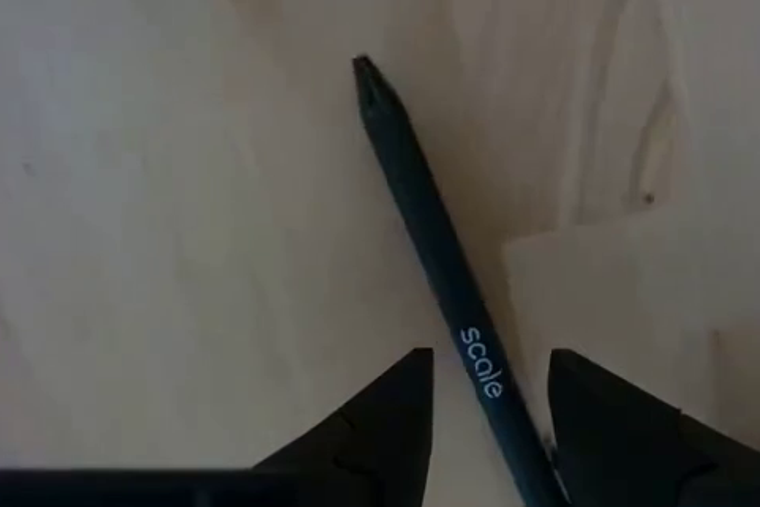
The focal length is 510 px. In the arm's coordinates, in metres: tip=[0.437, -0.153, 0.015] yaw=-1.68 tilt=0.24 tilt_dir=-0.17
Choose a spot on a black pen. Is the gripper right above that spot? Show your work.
Black pen: pixel (384, 116)
Spot straight below the gripper: (495, 363)
Offset right in the image ≈ -0.025 m
Offset up in the image ≈ 0.057 m
Image right, in the arm's axes = (cos(yaw), sin(yaw)) = (cos(-1.68), sin(-1.68)) = (-0.109, -0.994)
Image up, in the arm's axes = (-sin(yaw), cos(yaw)) = (0.994, -0.109)
Move = offset right × image right + offset up × image up = -0.025 × (-0.109, -0.994) + 0.057 × (0.994, -0.109) = (0.059, 0.019) m
Goal = tip + move = (0.437, -0.153) + (0.059, 0.019) = (0.496, -0.134) m
Distance to move = √(0.059² + 0.019²) = 0.062 m
Lined up (within 0.02 m)? 0.062 ≥ 0.02, so no
